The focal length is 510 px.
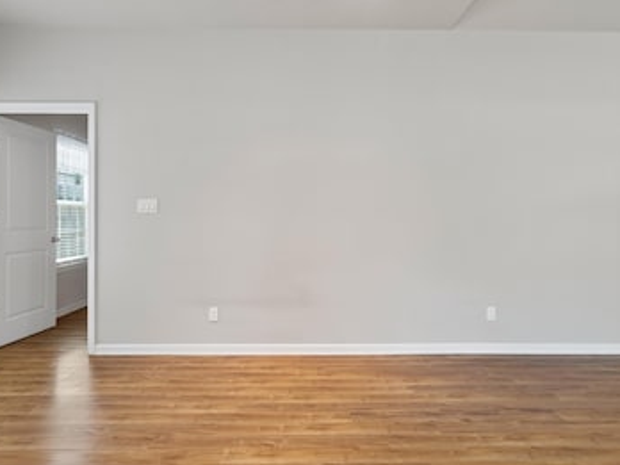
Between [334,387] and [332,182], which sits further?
[332,182]

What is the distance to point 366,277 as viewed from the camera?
4.35 m

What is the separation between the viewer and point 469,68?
4.29m

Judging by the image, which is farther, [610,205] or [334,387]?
[610,205]

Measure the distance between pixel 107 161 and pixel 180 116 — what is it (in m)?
0.72

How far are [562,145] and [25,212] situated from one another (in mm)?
4950

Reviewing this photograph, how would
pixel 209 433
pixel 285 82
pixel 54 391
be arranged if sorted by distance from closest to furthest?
pixel 209 433 → pixel 54 391 → pixel 285 82

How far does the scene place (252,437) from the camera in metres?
2.75

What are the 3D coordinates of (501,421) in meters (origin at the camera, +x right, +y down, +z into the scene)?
(1.12, 1.10, 2.97)

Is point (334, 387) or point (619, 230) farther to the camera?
point (619, 230)

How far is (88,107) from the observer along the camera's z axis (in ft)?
14.1

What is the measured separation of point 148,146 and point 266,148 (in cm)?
100

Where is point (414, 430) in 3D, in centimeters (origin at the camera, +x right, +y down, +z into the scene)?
(58, 110, 285)

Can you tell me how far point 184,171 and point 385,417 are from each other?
8.46 ft

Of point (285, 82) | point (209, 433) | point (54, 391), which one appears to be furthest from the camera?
point (285, 82)

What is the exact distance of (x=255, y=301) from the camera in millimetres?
4362

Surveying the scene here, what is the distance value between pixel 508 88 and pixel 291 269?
243 centimetres

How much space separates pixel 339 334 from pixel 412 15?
2662 mm

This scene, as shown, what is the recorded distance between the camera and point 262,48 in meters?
4.28

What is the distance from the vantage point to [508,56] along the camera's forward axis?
168 inches

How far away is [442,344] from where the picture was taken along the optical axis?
4345 mm

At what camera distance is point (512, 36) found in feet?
14.0

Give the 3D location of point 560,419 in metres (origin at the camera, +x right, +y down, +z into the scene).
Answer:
(1.47, 1.10, 2.99)
